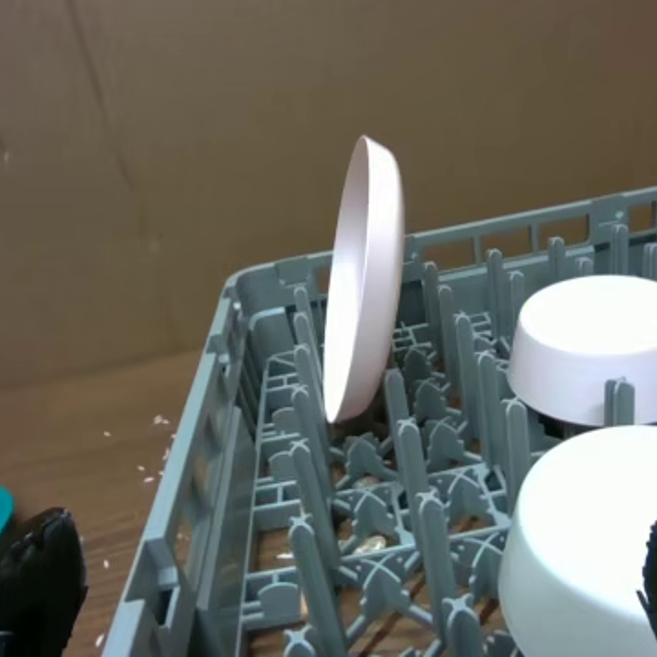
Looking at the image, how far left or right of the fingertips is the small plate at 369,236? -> Lining my fingers up with the small plate at 369,236 takes a sideways move of 2 mm to the right.
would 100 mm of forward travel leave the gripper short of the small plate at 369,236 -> Yes
